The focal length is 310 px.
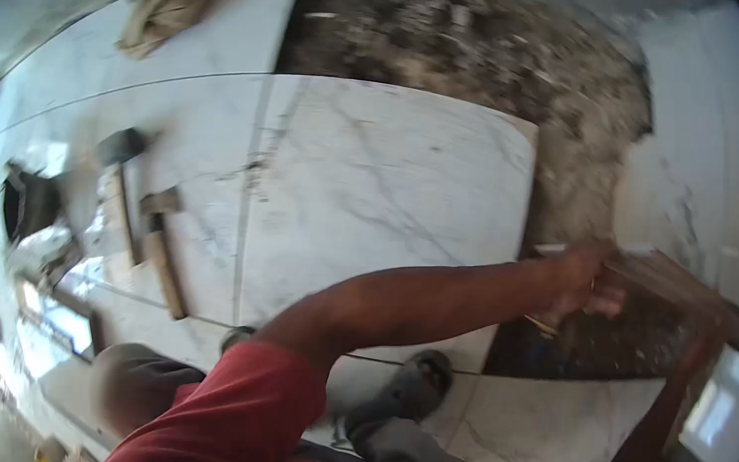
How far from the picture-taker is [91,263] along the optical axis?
56.0 cm

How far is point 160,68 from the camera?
497mm

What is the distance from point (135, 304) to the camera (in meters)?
0.55

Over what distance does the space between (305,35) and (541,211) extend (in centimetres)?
58.5

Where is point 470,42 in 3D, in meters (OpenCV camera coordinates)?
(0.208, -0.386, 0.507)

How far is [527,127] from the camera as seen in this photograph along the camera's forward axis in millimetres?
494

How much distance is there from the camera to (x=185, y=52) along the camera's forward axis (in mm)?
494

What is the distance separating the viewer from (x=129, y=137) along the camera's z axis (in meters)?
0.50

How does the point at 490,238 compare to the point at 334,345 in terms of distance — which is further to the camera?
the point at 490,238

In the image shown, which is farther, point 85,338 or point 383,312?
point 85,338

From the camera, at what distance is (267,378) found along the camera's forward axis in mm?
175

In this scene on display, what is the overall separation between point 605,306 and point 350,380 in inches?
18.17

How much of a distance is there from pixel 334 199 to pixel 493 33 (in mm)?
494

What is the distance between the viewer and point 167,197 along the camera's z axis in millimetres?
519

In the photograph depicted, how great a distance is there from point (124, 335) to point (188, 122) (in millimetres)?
538

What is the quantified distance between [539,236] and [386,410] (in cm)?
46.2

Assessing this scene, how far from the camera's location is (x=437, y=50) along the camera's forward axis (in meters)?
0.51

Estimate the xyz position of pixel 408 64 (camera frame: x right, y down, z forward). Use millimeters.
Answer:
(78, -317, 514)

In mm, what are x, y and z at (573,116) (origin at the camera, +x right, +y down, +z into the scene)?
(436, -258, 510)

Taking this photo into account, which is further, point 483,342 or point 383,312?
point 483,342

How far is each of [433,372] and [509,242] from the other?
0.28 m
